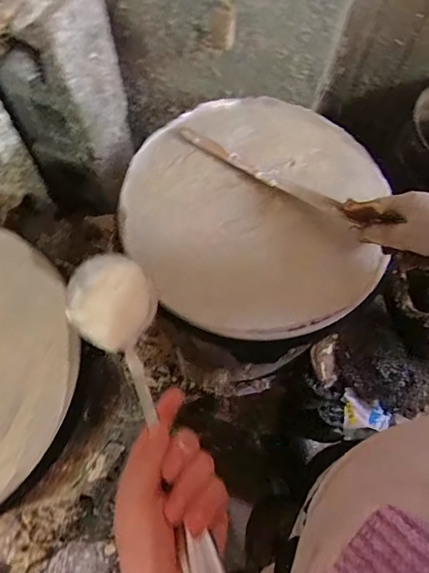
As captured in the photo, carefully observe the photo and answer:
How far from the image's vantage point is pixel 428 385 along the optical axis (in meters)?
0.714

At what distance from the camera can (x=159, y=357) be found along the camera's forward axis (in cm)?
100.6

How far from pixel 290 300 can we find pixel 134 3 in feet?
2.783

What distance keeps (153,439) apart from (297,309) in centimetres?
28.9

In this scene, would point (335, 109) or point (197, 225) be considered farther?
point (335, 109)

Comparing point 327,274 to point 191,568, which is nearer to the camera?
point 191,568

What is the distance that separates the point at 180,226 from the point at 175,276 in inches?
2.96

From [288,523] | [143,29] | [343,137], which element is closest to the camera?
[343,137]

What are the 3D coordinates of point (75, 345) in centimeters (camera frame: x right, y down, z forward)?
(-16.6, 7.1, 51.8)

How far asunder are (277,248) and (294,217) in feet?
0.154

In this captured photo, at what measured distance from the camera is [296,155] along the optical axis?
631 mm

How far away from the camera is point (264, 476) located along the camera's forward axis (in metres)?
1.204

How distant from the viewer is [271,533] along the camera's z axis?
1.133 metres

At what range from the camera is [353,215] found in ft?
1.802

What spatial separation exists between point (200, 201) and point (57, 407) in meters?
0.323

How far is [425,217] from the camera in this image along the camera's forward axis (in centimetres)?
47.0

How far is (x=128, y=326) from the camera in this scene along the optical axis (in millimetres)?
453

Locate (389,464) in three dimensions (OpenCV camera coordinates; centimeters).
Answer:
(15.6, 15.8, 38.5)

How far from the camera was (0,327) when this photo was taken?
1.763 ft

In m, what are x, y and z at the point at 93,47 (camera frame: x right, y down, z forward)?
(-0.260, -0.514, 0.931)

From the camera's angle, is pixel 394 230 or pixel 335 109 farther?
pixel 335 109

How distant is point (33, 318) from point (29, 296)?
32 mm

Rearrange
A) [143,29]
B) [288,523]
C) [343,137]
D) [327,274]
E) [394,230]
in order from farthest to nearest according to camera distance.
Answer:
[288,523]
[143,29]
[343,137]
[327,274]
[394,230]
